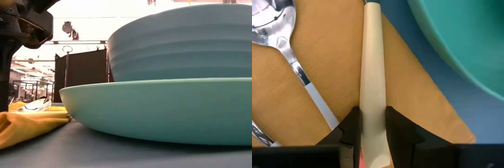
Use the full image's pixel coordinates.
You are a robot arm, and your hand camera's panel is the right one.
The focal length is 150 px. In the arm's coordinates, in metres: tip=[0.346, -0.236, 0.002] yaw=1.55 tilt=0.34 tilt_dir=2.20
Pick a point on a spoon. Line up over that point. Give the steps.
Spoon: at (267, 19)
Spot straight below the gripper: (371, 111)
Gap right in the picture: about -0.062 m
Gap up in the picture: about 0.060 m
Picture right, in the arm's axes = (cos(yaw), sin(yaw)) = (cos(1.55), sin(1.55)) = (0.021, 1.000)
Picture up, in the arm's axes = (-sin(yaw), cos(yaw)) = (-1.000, 0.021)
Move = gap right * picture right + gap up * picture up = -0.062 * (0.021, 1.000) + 0.060 * (-1.000, 0.021) = (-0.061, -0.061) m
Goal = tip + move = (0.346, -0.236) + (-0.061, -0.061) = (0.285, -0.297) m
Length of the move = sqrt((-0.061)^2 + (-0.061)^2) = 0.086 m
Lined up to begin with (within 0.02 m)? 0.086 >= 0.02, so no
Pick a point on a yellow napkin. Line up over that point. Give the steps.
Yellow napkin: at (323, 61)
Spot straight below the gripper: (371, 111)
Gap right in the picture: about -0.033 m
Gap up in the picture: about 0.036 m
Picture right, in the arm's axes = (cos(yaw), sin(yaw)) = (cos(1.55), sin(1.55)) = (0.021, 1.000)
Picture up, in the arm's axes = (-sin(yaw), cos(yaw)) = (-1.000, 0.021)
Move = gap right * picture right + gap up * picture up = -0.033 * (0.021, 1.000) + 0.036 * (-1.000, 0.021) = (-0.037, -0.032) m
Goal = tip + move = (0.346, -0.236) + (-0.037, -0.032) = (0.309, -0.268) m
Length of the move = sqrt((-0.037)^2 + (-0.032)^2) = 0.049 m
Lined up to begin with (within 0.02 m)? 0.049 >= 0.02, so no
